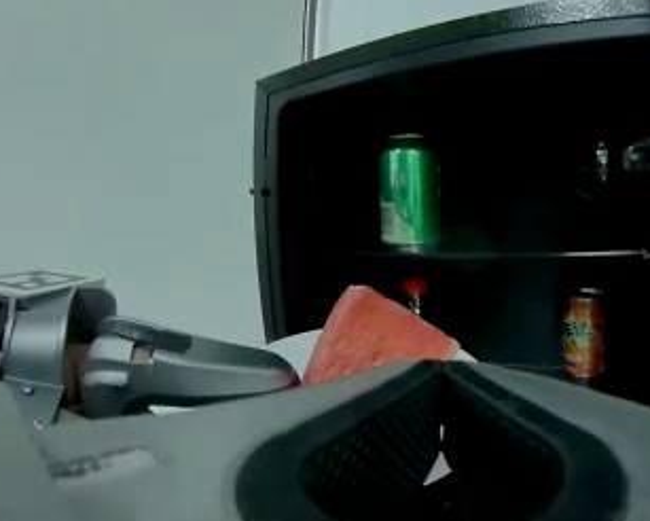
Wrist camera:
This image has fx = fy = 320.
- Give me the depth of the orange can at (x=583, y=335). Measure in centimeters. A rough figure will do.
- 31 centimeters
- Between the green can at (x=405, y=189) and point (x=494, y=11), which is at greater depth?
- the green can at (x=405, y=189)
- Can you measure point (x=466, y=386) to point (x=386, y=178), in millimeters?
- 241 millimeters
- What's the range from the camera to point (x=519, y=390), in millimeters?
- 77 millimeters
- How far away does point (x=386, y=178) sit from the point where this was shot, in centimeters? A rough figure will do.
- 30 centimeters
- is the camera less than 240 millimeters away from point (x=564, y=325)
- nope
